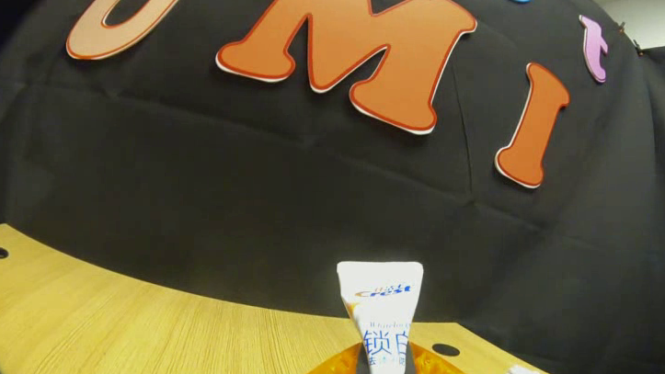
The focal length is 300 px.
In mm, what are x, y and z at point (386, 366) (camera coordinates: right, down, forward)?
(19, 80, 95)

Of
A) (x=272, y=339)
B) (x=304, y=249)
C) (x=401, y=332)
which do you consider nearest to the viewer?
(x=401, y=332)

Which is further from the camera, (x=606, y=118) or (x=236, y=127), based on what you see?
(x=606, y=118)

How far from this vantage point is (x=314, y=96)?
1.461ft

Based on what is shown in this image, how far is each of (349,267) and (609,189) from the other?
794 millimetres

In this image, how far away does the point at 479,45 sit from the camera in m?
0.482

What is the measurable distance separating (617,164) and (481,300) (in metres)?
0.575

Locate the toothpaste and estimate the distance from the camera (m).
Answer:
(383, 341), 0.107 m

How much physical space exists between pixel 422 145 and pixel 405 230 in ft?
0.592

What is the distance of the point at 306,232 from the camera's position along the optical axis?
1.605ft

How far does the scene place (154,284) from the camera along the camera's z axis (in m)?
0.451

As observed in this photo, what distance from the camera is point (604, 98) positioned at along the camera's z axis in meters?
0.541

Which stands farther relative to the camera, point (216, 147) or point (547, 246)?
point (547, 246)

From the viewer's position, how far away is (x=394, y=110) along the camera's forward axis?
470 mm

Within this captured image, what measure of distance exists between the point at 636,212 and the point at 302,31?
93.1 centimetres

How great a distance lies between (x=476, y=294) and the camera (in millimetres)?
606

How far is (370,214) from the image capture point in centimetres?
50.6

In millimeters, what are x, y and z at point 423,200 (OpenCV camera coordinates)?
(167, 27, 524)
